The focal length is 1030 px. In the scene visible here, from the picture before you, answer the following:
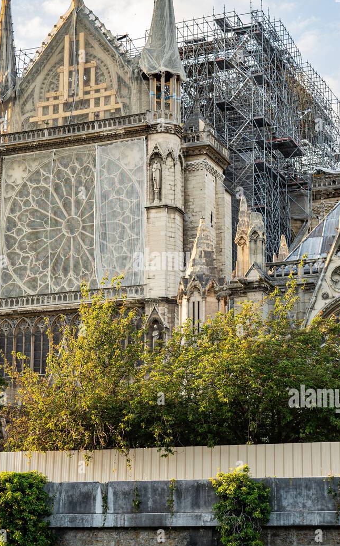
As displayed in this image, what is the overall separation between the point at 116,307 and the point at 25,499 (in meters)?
12.2

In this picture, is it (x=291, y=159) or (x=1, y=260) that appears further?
(x=291, y=159)

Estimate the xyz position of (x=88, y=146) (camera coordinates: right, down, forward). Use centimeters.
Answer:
(-377, -587, 4808)

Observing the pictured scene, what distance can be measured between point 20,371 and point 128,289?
6.41m

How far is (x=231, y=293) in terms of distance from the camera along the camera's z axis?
39263mm

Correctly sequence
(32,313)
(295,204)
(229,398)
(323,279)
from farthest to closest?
(295,204), (32,313), (323,279), (229,398)

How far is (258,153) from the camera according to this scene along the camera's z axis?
55317 millimetres

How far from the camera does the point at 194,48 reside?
60410 mm

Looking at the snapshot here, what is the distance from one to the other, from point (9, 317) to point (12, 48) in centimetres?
1454

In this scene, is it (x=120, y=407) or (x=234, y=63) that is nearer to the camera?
(x=120, y=407)

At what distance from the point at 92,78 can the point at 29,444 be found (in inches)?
1115

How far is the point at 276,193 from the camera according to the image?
55.3m

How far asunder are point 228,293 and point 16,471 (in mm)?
18464

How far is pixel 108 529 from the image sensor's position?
65.9 ft

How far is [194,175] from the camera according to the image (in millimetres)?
48544

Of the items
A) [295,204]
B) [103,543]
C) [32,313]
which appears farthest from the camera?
[295,204]

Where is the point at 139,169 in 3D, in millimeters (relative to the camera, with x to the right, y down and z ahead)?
(-1390, -4644, 46775)

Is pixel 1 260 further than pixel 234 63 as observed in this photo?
No

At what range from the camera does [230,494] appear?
62.4ft

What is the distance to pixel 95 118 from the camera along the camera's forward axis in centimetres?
4895

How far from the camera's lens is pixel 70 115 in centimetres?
4963

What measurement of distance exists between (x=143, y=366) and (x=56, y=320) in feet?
59.7

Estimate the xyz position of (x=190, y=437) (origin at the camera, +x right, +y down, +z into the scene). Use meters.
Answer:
(0.49, 3.99, 25.06)
